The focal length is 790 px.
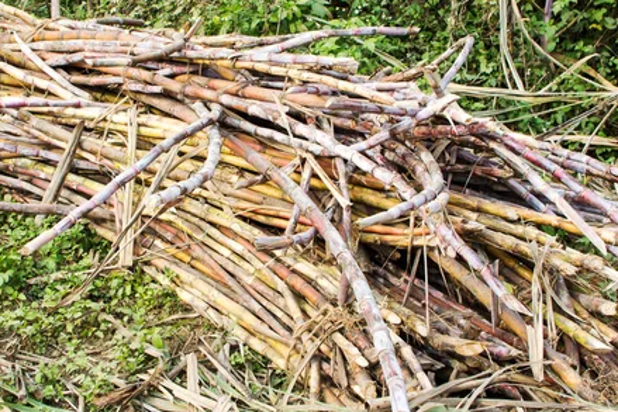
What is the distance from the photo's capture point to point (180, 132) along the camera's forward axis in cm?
284

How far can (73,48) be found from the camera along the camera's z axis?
3486 millimetres

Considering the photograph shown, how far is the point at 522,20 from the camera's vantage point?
13.6ft

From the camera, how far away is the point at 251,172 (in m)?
3.09

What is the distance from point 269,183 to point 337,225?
38 centimetres

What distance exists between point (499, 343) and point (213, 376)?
37.3 inches

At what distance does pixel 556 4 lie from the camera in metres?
4.14

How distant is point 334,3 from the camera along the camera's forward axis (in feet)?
15.9

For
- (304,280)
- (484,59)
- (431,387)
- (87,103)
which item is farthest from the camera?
(484,59)

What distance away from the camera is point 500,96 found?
3.74m

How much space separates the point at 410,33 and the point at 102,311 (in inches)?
68.8

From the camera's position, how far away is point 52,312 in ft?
9.68

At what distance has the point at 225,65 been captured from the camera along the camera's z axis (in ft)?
10.4

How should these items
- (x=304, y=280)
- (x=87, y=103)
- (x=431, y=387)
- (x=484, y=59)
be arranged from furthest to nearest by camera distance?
(x=484, y=59)
(x=87, y=103)
(x=304, y=280)
(x=431, y=387)

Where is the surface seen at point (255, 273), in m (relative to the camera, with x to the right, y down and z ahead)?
(-0.20, 0.25, 2.89)

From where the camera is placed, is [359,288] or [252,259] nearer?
[359,288]

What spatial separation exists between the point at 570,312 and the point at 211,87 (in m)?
1.58

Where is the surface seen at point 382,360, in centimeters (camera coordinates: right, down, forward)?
(20, 43, 220)

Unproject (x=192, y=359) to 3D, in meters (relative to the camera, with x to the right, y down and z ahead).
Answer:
(-0.40, 0.53, 2.73)

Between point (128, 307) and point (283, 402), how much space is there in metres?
0.81

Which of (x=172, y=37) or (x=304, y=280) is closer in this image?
(x=304, y=280)

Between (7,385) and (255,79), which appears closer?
(7,385)

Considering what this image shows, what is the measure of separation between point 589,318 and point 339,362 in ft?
2.70
